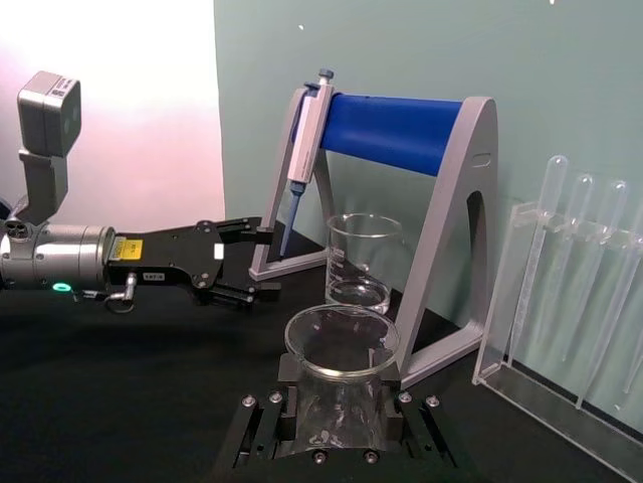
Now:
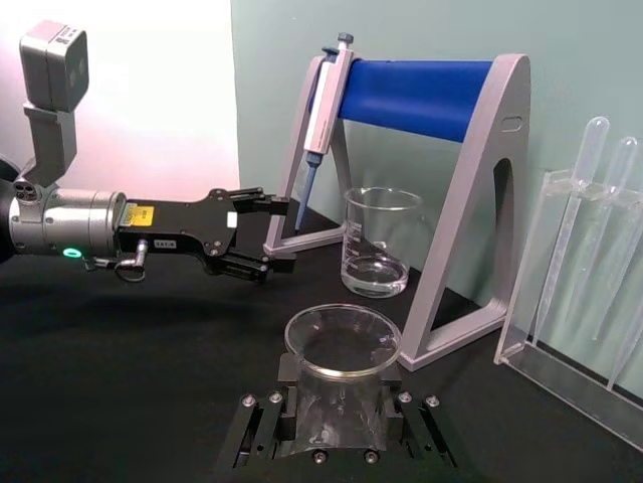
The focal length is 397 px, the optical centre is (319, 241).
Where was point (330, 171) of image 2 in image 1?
[313, 195]
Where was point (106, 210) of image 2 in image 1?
[97, 245]
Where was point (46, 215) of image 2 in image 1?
[37, 252]
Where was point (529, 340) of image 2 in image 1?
[505, 360]
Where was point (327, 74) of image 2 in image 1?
[308, 108]
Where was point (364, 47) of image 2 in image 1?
[344, 79]
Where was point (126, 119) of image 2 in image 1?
[110, 143]
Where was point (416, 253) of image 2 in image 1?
[397, 275]
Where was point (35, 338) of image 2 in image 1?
[21, 370]
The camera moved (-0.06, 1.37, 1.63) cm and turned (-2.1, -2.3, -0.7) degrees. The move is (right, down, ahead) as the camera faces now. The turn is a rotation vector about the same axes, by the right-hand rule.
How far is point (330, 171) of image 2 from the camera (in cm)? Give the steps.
In image 1: (313, 195)
Lens distortion: small
With the camera's turn undone = (313, 195) rotated by (2.1, 2.3, 0.7) degrees = (330, 180)
Parallax in y = 180 − 171 = 9 px, too small to triangulate
Estimated depth ≈ 70.4 cm
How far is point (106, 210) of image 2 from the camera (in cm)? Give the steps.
In image 1: (97, 245)
Lens distortion: small
With the camera's turn undone = (97, 245) rotated by (2.1, 2.3, 0.7) degrees = (117, 228)
Parallax in y = 228 − 210 = 18 px
Pixels from centre = 228 − 241 = -13 px
Depth = (focal length × move down − pixels from centre × move ahead) / parallax = (397 × 1.37 − (-13) × 1.63) / 18 = (543.89 − (-21.19)) / 18 = 565.08 / 18 = 31.4 cm
